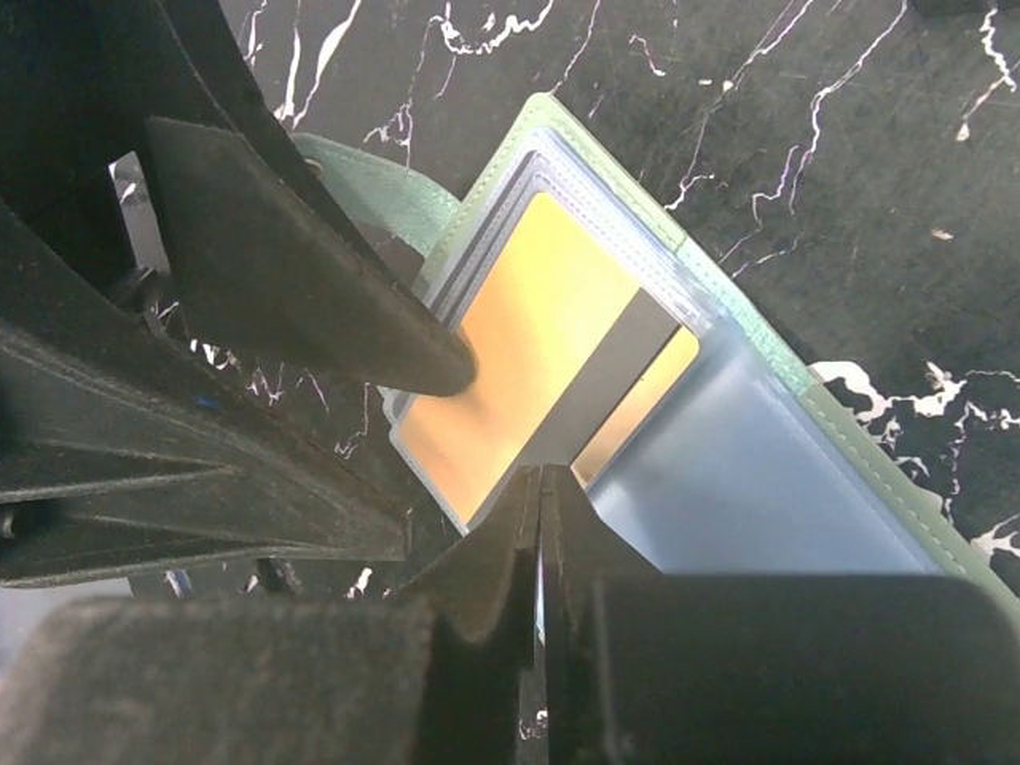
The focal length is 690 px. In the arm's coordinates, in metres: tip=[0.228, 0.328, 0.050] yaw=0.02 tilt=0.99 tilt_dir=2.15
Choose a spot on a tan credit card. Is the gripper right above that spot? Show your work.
Tan credit card: at (585, 351)
Spot straight below the gripper: (576, 456)
Gap right in the image ≈ 0.004 m
Gap up in the image ≈ 0.026 m
Image right, in the arm's axes = (cos(yaw), sin(yaw)) = (cos(0.02), sin(0.02)) = (1.000, 0.020)
Image up, in the arm's axes = (-sin(yaw), cos(yaw)) = (-0.020, 1.000)
Move = gap right * image right + gap up * image up = 0.004 * (1.000, 0.020) + 0.026 * (-0.020, 1.000) = (0.003, 0.026) m
New position = tip + move = (0.228, 0.328) + (0.003, 0.026) = (0.231, 0.354) m
Length of the move = sqrt(0.003^2 + 0.026^2) = 0.026 m
Lined up (within 0.02 m)? 0.026 >= 0.02, so no
